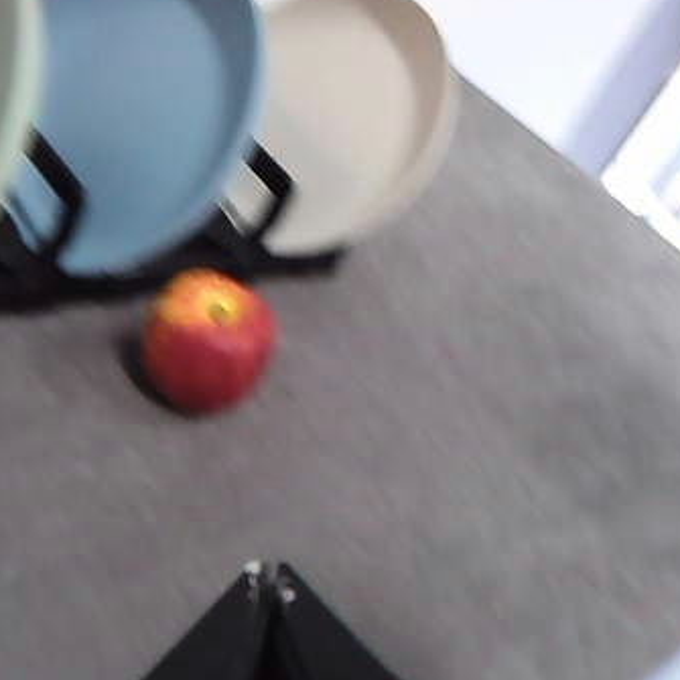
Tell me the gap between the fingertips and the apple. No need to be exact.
Roughly 14 in

